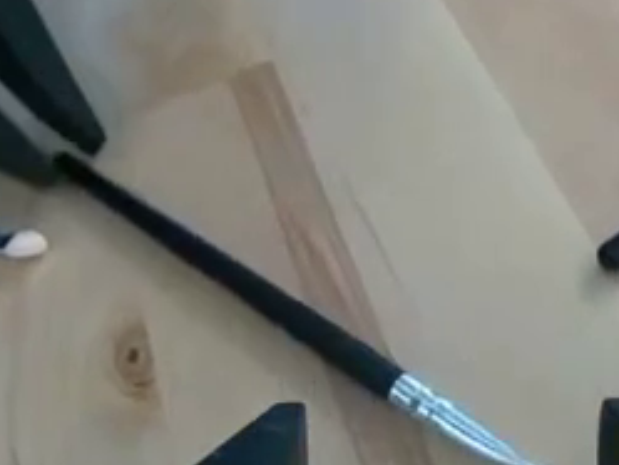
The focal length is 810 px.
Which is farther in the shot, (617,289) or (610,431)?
(617,289)

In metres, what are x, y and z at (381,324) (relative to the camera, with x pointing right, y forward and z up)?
(0.014, 0.153, -0.018)

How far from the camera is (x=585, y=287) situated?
14.5 centimetres

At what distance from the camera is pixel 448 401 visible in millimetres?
139

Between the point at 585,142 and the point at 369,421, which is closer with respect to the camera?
the point at 369,421

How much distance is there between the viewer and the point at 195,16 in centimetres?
22.2

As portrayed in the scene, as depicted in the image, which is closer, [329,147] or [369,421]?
[369,421]

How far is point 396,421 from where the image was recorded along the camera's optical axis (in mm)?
141

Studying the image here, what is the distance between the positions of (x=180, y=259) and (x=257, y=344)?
0.029 metres

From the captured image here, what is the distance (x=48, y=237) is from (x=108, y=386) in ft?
0.146

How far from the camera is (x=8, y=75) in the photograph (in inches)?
7.69

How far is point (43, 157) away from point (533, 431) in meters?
0.126

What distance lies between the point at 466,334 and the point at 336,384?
2.6 cm

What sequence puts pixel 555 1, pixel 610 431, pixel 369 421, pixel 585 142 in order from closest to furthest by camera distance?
pixel 610 431, pixel 369 421, pixel 585 142, pixel 555 1

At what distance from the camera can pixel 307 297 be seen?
0.161 meters

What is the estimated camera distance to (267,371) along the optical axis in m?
0.154

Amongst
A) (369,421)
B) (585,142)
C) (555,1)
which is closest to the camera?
(369,421)

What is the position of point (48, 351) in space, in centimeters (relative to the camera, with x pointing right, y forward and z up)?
(-5.3, 17.1, -2.5)

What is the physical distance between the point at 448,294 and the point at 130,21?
0.410ft

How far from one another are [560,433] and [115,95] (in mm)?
138

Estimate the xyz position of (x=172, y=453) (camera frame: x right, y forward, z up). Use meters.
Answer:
(-0.025, 0.149, -0.041)

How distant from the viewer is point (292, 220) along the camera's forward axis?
0.173 metres

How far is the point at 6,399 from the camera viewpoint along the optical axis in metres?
0.167
